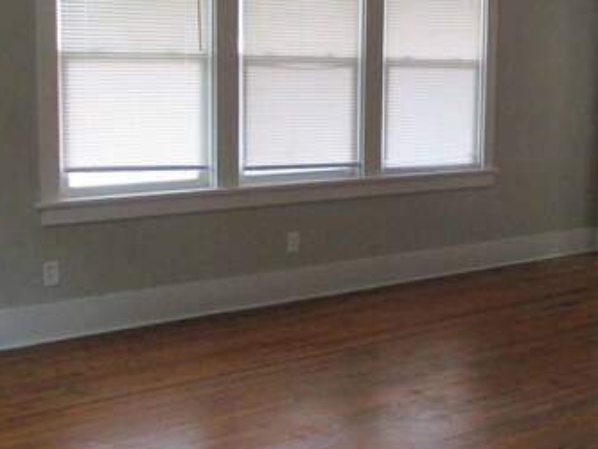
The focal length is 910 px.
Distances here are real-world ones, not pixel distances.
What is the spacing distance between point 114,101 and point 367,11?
1653mm

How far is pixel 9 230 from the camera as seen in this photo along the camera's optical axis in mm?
4556

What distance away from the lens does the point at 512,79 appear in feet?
20.2

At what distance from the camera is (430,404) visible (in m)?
3.86

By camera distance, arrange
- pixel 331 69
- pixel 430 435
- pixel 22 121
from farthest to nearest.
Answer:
pixel 331 69
pixel 22 121
pixel 430 435

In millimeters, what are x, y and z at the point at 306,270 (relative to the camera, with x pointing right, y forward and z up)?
(47, 5501, -273)

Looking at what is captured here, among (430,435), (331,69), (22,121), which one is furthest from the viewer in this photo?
(331,69)

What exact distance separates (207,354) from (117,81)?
145cm

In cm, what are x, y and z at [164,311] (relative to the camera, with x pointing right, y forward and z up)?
(-72, 506, -47)

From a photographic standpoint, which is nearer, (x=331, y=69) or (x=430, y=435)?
(x=430, y=435)

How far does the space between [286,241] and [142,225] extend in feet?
2.94

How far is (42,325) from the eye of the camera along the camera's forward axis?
15.5 ft

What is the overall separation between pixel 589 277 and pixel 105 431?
3.63 metres

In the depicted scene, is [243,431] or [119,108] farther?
[119,108]

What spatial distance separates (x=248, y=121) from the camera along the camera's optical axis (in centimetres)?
516

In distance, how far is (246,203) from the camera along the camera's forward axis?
5.21 m

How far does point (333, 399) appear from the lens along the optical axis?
394cm

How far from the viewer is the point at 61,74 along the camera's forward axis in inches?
180

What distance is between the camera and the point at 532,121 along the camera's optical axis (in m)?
6.33

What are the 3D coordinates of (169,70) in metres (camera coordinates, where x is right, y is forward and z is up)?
(-0.68, 4.87, 0.81)

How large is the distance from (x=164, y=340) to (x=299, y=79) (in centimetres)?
166

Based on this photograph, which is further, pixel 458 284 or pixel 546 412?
pixel 458 284

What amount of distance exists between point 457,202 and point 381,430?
2.73 metres
